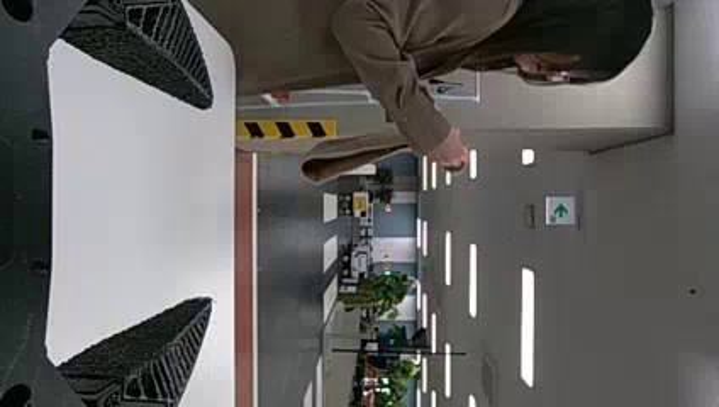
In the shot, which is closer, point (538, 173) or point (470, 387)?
point (538, 173)

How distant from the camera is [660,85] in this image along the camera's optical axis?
79.00 inches

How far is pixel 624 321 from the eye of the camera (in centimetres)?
240.3

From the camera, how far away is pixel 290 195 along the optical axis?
4.43 m

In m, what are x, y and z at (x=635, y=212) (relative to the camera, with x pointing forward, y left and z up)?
(2.312, -1.751, -0.069)

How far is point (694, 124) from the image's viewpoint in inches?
73.80

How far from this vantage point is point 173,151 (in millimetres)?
487

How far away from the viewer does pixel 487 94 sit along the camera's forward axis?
2076mm

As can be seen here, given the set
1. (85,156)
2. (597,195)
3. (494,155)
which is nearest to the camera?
(85,156)

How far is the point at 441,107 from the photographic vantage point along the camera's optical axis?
2.10 meters

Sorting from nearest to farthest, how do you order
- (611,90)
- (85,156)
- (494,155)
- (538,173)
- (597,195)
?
(85,156) → (611,90) → (597,195) → (538,173) → (494,155)

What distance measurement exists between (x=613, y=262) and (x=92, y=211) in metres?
3.01

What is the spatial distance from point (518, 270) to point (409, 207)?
13.065 feet

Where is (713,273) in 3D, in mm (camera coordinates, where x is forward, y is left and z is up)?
(1771, -1719, -350)

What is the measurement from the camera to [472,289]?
6.38m

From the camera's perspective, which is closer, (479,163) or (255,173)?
(255,173)

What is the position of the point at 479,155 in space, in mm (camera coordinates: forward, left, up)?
(6095, -1983, 778)

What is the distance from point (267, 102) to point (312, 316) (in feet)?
14.05

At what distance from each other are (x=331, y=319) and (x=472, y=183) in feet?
12.31

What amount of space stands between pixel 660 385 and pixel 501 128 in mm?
1753

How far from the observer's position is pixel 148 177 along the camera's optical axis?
1.424ft

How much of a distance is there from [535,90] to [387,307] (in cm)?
662.5

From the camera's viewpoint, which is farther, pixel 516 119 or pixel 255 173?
pixel 255 173
